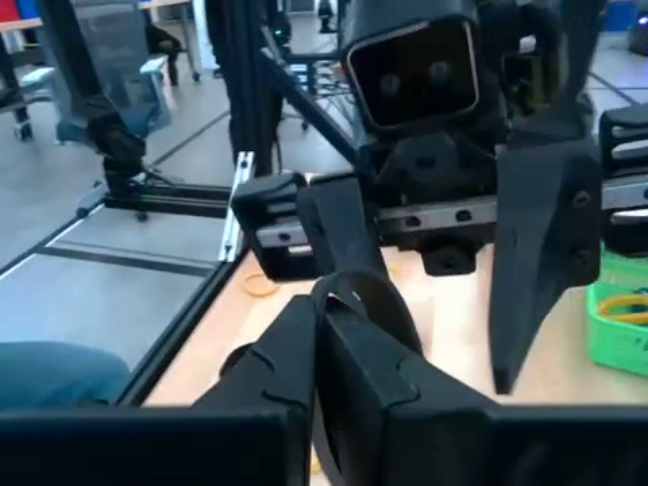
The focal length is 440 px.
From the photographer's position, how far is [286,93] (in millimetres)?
543

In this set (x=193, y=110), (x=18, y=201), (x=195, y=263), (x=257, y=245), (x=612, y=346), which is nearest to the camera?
(x=257, y=245)

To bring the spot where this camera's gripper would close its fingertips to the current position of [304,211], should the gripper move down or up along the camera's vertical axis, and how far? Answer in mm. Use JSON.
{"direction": "up", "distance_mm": 31}

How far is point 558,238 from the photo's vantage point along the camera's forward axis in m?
0.161

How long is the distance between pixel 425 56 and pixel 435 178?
1.87 inches

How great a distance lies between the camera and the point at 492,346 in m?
0.123

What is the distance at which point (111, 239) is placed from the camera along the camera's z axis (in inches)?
87.03

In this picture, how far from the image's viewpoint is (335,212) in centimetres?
17.3

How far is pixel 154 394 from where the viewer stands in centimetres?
37.8

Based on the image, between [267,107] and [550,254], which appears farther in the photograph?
[267,107]

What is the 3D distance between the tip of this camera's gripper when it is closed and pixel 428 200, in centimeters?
9.8

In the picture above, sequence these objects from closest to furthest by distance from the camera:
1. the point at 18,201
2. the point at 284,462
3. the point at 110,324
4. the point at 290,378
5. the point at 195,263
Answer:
1. the point at 284,462
2. the point at 290,378
3. the point at 110,324
4. the point at 195,263
5. the point at 18,201

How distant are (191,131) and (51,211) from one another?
1.376m

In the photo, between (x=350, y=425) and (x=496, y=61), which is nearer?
(x=350, y=425)

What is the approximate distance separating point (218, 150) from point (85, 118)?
265.3cm

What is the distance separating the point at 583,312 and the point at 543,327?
5.4cm

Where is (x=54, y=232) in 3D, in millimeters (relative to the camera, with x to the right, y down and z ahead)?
(-1476, -55, 2263)

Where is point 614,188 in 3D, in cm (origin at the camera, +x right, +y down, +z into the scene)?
(10.1, -1.9, 16.4)

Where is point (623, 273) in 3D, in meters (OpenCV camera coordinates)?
(0.310, 0.032, 0.490)

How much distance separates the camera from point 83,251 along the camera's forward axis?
6.904 feet

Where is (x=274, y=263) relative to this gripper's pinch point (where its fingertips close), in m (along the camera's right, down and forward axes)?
(-0.025, -0.007, 0.118)

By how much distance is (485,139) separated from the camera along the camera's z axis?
0.180m

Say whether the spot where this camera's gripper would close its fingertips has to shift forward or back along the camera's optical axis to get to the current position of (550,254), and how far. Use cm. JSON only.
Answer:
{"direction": "forward", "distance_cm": 5.1}

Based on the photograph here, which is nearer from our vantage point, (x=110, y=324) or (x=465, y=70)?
(x=465, y=70)

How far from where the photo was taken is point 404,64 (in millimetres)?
166

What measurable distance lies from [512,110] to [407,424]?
0.157 meters

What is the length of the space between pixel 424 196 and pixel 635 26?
247.27 inches
